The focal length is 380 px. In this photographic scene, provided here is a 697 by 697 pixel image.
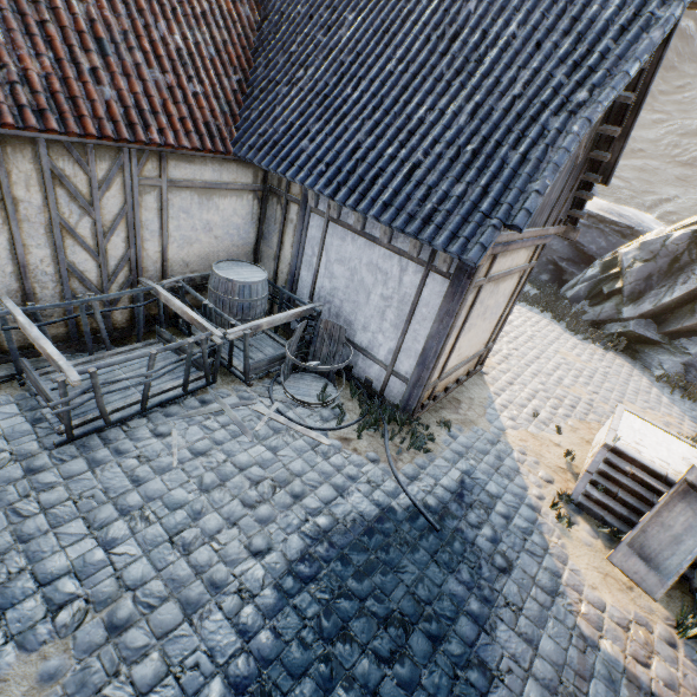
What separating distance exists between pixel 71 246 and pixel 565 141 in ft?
19.9

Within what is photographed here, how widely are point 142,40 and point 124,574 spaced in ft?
21.4

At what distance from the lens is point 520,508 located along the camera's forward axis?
5.19 metres

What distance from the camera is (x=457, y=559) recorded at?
14.2 ft

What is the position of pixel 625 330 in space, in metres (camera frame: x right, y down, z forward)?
(8.24, -0.53, 11.17)

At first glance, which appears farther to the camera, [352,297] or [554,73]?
[352,297]

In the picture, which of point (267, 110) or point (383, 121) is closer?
point (383, 121)

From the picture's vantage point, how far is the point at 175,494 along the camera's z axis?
4179 millimetres

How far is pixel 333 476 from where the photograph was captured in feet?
16.0

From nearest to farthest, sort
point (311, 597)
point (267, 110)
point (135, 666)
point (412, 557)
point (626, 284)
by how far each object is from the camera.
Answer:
point (135, 666) < point (311, 597) < point (412, 557) < point (267, 110) < point (626, 284)

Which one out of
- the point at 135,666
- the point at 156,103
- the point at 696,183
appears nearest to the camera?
the point at 135,666

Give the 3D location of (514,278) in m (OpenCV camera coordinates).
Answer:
(2.87, -1.20, 6.52)

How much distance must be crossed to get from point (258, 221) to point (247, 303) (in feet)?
5.62

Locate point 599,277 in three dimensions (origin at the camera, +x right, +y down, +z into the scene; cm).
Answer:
(858, -243, 1288)

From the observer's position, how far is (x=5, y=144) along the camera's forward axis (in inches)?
163

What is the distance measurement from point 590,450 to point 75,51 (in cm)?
947

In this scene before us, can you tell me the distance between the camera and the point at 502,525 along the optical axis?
488cm

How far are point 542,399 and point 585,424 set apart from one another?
88cm

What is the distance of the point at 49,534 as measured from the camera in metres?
3.55

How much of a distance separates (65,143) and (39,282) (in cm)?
178

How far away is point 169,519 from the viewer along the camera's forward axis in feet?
12.9

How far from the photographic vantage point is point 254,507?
168 inches

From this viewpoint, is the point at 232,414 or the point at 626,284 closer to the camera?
the point at 232,414
